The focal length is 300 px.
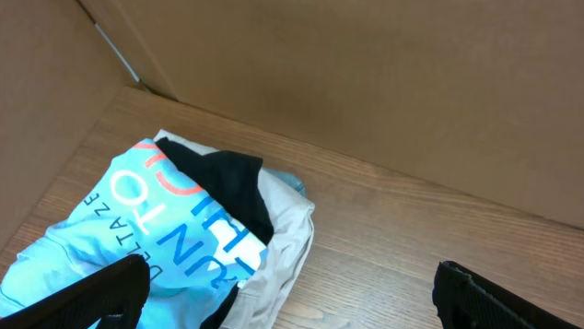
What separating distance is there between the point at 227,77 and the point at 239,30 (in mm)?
105

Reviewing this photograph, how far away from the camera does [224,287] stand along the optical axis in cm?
31.1

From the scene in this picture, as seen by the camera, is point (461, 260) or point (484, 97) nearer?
point (484, 97)

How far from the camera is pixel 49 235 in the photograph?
28.7cm

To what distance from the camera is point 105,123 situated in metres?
0.53

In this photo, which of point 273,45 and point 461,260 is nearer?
point 273,45

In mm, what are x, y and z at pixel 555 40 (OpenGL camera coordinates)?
(200, 94, -224)

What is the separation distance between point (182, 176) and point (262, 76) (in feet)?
0.53

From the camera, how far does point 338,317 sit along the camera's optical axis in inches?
16.59

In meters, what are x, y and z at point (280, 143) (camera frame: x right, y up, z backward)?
(-0.020, 0.038, -0.536)

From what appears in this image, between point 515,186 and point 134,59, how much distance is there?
2.011 ft

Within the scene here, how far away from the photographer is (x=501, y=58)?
0.25 metres

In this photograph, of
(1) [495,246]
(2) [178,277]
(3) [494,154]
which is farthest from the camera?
(1) [495,246]

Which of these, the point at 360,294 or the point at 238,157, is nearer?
the point at 238,157

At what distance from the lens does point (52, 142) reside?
451 mm

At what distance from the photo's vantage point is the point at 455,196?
509 mm

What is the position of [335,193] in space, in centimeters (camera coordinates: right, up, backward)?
(7.3, -4.9, -50.1)

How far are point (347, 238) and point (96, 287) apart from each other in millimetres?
430

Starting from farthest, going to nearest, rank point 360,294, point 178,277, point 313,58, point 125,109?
point 125,109
point 360,294
point 313,58
point 178,277

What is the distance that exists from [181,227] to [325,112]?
238mm

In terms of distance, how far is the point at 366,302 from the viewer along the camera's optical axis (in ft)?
1.42

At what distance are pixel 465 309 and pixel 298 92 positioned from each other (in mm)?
344

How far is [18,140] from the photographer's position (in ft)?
1.31
